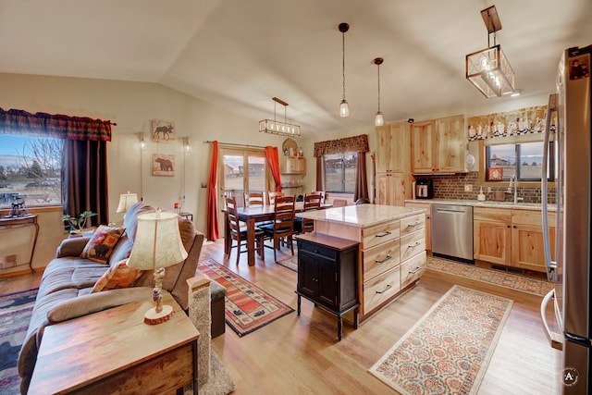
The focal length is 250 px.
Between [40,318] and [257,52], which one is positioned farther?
[257,52]

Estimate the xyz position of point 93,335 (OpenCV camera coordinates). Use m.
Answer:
(-0.96, 0.65, 1.20)

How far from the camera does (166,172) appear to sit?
4855 millimetres

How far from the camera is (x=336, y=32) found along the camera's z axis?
2.80 meters

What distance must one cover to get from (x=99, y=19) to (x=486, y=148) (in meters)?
5.37

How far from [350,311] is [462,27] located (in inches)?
115

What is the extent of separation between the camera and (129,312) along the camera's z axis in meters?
1.40

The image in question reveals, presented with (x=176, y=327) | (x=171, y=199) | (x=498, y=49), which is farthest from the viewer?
(x=171, y=199)

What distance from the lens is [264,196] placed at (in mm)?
5102

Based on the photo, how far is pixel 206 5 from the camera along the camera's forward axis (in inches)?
101

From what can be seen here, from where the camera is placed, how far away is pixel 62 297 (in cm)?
179

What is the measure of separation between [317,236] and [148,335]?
1.57 metres

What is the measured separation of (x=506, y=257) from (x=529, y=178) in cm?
125

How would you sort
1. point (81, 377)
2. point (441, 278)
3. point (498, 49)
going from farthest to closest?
1. point (441, 278)
2. point (498, 49)
3. point (81, 377)

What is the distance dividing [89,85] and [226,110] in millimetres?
2375

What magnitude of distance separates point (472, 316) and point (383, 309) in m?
0.80

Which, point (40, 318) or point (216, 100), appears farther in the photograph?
point (216, 100)

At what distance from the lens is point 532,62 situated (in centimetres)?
289

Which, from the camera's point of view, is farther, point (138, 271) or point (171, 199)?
point (171, 199)

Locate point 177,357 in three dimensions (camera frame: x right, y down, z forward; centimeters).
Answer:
(-55, 75, 117)

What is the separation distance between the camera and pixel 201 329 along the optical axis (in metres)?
1.50

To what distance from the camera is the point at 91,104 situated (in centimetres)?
409

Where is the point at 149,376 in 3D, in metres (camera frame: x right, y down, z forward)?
(-0.64, 0.79, 1.10)
